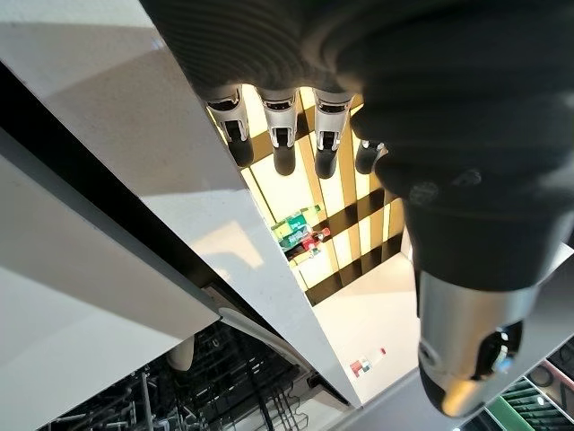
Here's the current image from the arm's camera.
Q1. Distance of the surface at (49,219) relative to the surface at (47,239)? I need it in cm.
A1. 1.0 cm

Q2. Distance of the surface at (52,158) relative to the surface at (393,85)?
[A] 11.6 cm [B] 20.9 cm
A2. [A] 11.6 cm

Q3. Distance of the surface at (236,180) relative to the surface at (308,63)?
[A] 1.7 cm [B] 2.6 cm [C] 6.3 cm [D] 4.1 cm
A3. [C] 6.3 cm

Q4. How far back from the lens is the surface at (49,219)?
[A] 10.6 cm [B] 7.0 cm
A4. [A] 10.6 cm

Q5. Depth reading at the surface at (393,85)?
[A] 49.9 cm [B] 10.4 cm [C] 4.8 cm [D] 22.8 cm
A5. [C] 4.8 cm

Q6. So how far away from us is the surface at (52,158) in this picture?
[A] 6.3 cm [B] 16.1 cm [C] 10.1 cm [D] 25.7 cm
A6. [C] 10.1 cm

Q7. distance from camera to the surface at (308,63)?
[A] 5.8 cm [B] 0.6 cm [C] 2.7 cm [D] 1.3 cm
A7. [A] 5.8 cm

